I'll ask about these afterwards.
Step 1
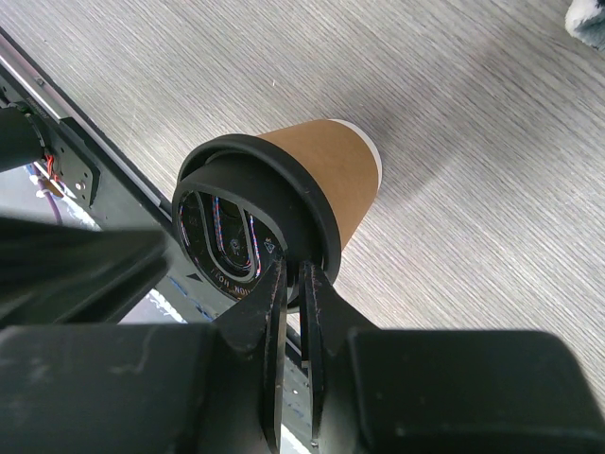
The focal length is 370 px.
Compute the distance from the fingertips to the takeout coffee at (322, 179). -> 0.038 m
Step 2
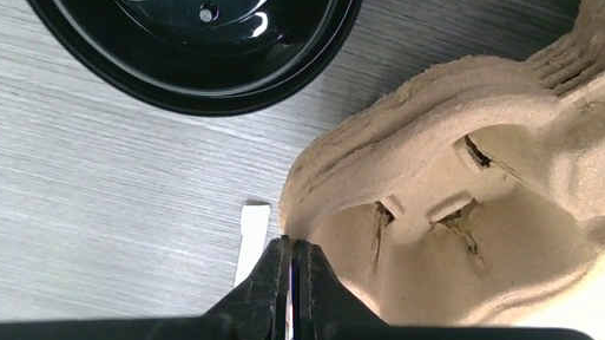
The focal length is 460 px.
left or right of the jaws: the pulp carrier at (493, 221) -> right
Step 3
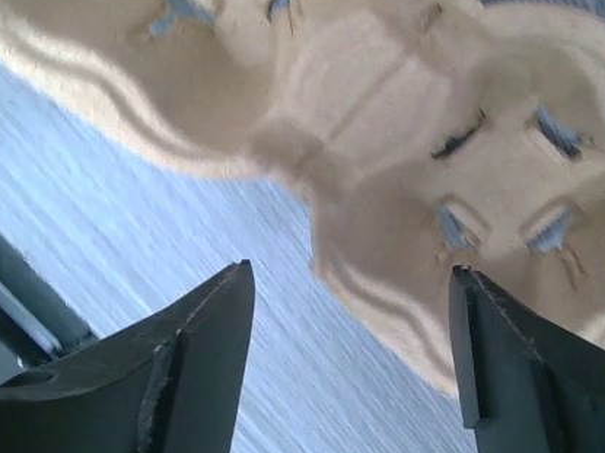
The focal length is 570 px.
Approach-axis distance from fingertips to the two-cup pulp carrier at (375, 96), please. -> 0.032 m
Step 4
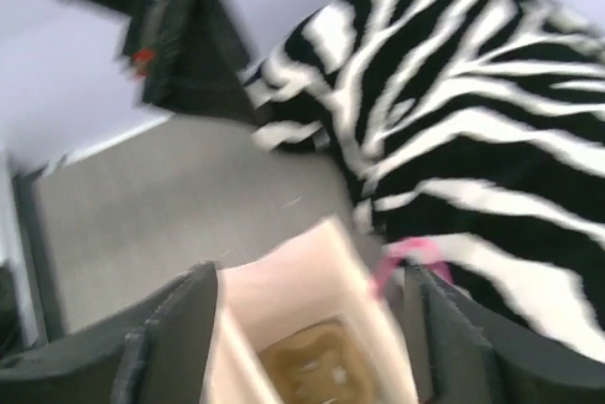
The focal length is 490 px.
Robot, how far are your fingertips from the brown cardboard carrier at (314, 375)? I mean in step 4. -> 0.425 m
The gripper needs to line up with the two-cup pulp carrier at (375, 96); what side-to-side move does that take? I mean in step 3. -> 0.006 m to the right
